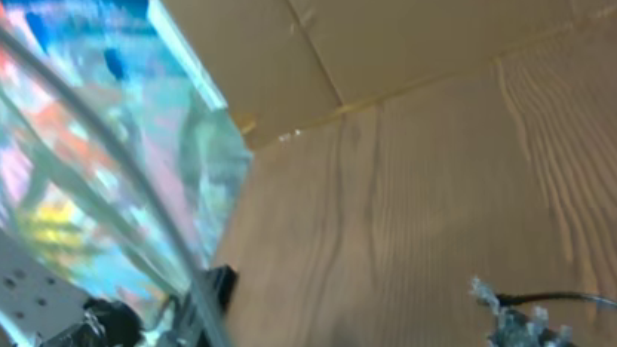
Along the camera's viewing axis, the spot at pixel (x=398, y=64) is 32.5 in out.
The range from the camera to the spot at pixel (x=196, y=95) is 36.4 in.
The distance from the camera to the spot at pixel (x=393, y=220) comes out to 23.1 in.
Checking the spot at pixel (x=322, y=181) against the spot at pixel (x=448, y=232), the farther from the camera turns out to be the spot at pixel (x=322, y=181).
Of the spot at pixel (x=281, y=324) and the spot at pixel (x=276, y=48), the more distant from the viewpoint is the spot at pixel (x=276, y=48).
